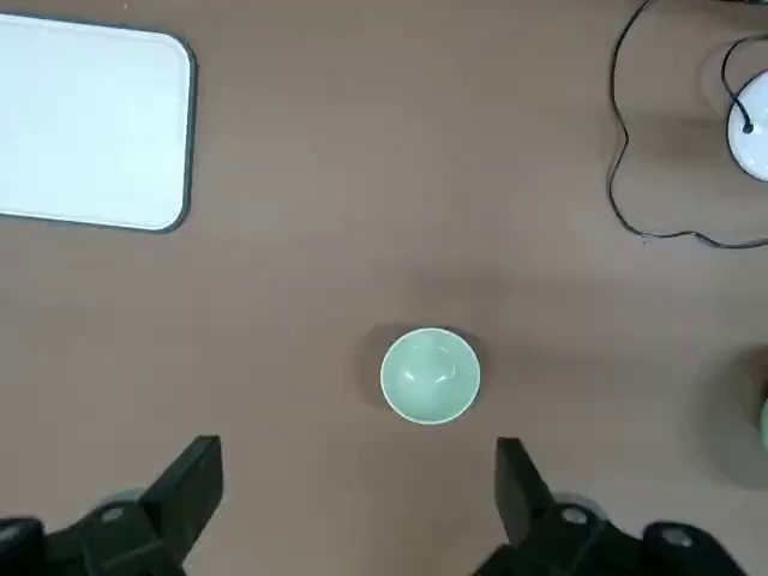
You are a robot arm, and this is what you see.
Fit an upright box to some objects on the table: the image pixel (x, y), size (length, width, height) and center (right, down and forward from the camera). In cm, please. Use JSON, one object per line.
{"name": "light green bowl", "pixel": [430, 376], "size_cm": [11.9, 11.6, 4.6], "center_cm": [5.7, 10.8, 59.2]}

